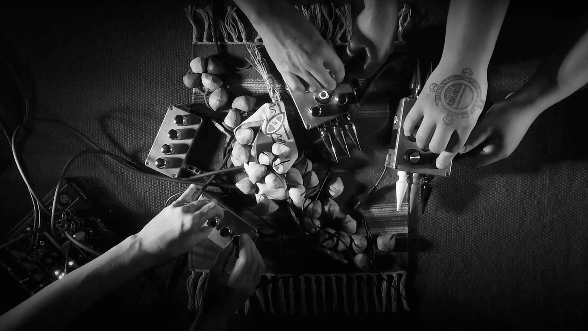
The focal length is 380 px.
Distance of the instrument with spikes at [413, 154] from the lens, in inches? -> 21.8
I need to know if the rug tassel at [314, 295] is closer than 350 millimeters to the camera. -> nope
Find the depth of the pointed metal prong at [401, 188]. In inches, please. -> 23.4
